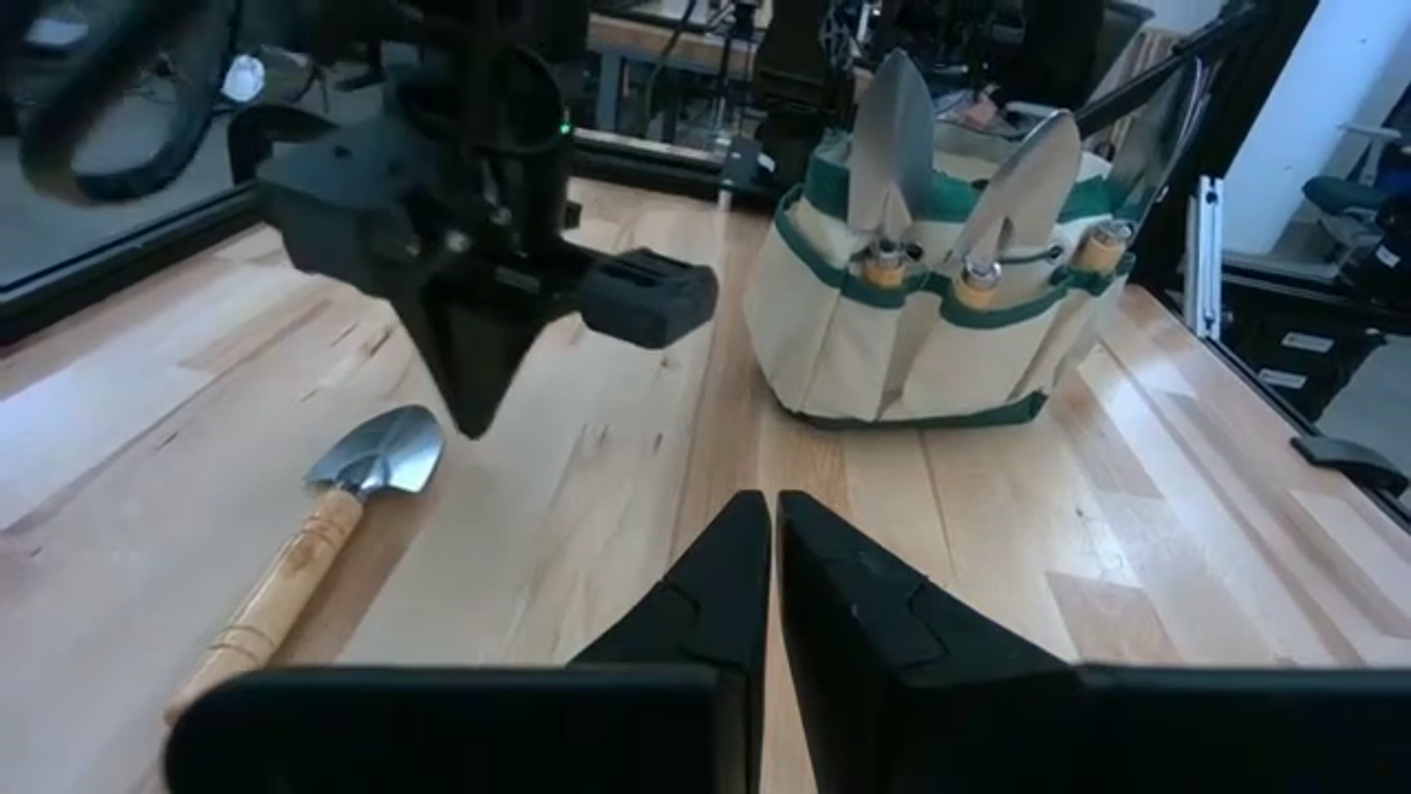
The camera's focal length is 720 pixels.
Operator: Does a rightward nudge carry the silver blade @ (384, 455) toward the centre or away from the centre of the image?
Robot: toward the centre
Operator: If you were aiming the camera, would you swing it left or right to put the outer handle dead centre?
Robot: left
